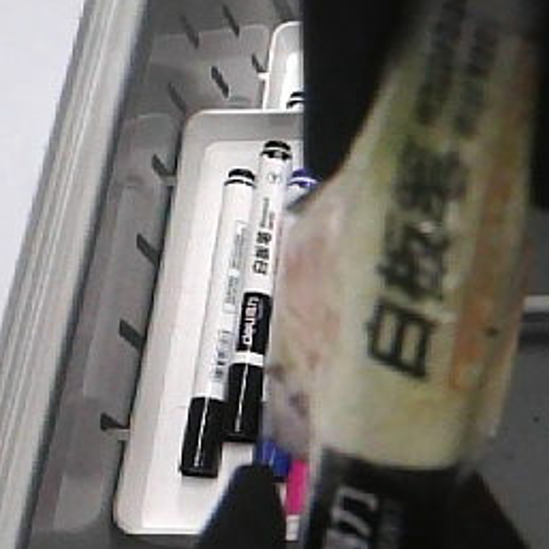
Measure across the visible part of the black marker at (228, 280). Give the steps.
Actual span ≈ 14.1 cm
Endpoints: (198, 474), (246, 169)
Span in the image = √((246 - 198)² + (474 - 169)²) = 309 px
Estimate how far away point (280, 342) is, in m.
0.107
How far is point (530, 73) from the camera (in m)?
0.090
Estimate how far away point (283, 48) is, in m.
0.622
